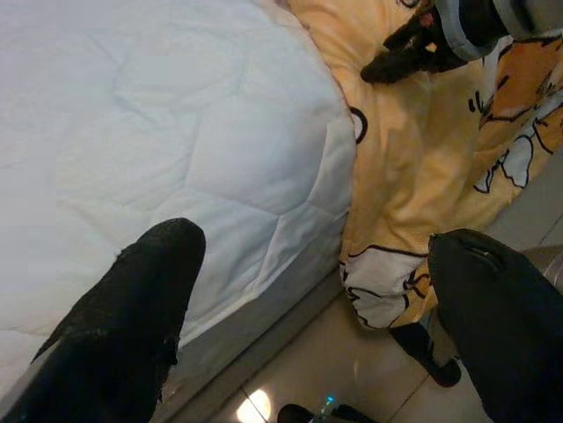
* **the spot at [255, 269] depth (cm):** 34.1
* **the spot at [98, 226] depth (cm):** 29.3
* **the spot at [180, 86] depth (cm):** 35.5
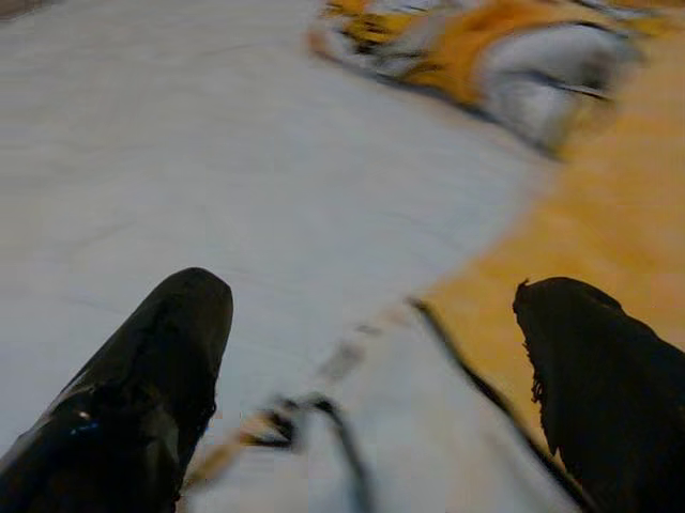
* **the spot at [44, 254] depth (cm):** 34.1
* **the spot at [157, 300] depth (cm):** 8.2
* **the spot at [383, 47] depth (cm):** 47.3
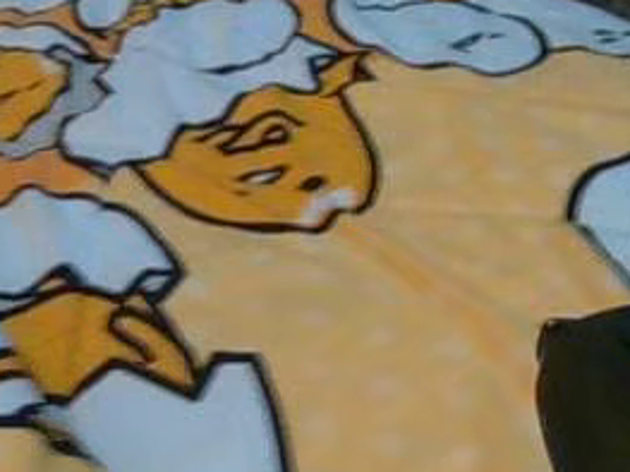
* **the spot at [116, 425] depth (cm):** 34.0
* **the spot at [341, 286] depth (cm):** 40.8
* **the spot at [322, 99] depth (cm):** 54.4
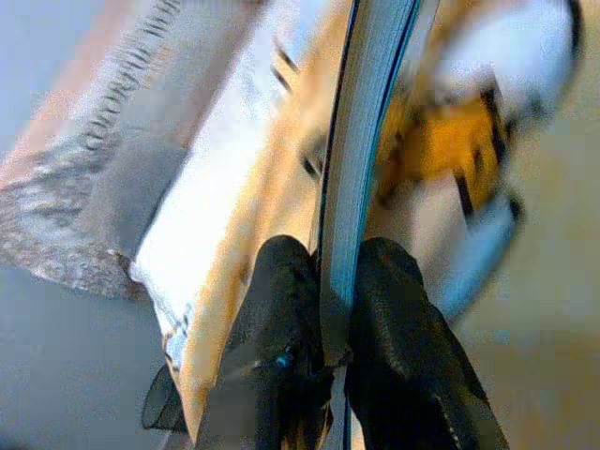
* **the spot at [555, 224] depth (cm):** 16.3
* **the spot at [567, 115] depth (cm):** 17.8
* **the spot at [229, 374] depth (cm):** 6.1
